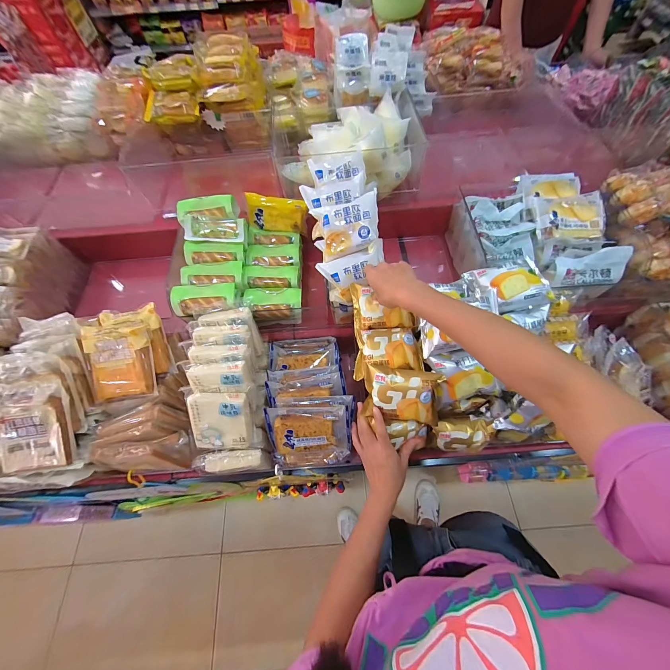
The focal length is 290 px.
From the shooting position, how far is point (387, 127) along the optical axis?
0.670m

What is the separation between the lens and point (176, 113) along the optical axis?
2.446ft

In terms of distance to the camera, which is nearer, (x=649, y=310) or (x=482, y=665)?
(x=482, y=665)

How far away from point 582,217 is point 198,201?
0.856m

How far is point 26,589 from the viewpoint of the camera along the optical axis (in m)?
1.142

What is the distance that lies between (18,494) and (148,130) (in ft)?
3.075

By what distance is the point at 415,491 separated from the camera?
48.07 inches

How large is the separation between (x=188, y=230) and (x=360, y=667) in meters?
0.735

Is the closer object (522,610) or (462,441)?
(522,610)

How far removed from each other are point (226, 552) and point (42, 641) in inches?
28.03

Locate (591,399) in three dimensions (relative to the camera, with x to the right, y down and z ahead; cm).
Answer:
(23.9, 6.0, 26.6)

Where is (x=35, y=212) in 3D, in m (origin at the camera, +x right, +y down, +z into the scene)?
(-0.855, -0.349, 0.813)

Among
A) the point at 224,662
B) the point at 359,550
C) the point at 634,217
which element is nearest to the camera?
the point at 359,550

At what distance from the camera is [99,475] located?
0.552 metres

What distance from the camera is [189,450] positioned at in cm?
55.3

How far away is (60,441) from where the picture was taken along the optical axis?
1.666 ft

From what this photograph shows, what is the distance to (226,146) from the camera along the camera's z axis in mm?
871

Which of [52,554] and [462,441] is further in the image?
[52,554]

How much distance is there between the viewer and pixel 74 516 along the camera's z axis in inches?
30.46

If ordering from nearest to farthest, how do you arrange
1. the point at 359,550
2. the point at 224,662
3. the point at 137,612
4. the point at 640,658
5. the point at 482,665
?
the point at 640,658 → the point at 482,665 → the point at 359,550 → the point at 224,662 → the point at 137,612

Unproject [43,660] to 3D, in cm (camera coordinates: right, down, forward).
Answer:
(-107.1, 119.7, 104.7)

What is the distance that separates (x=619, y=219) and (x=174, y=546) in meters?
1.946

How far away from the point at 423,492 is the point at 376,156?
3.944 ft
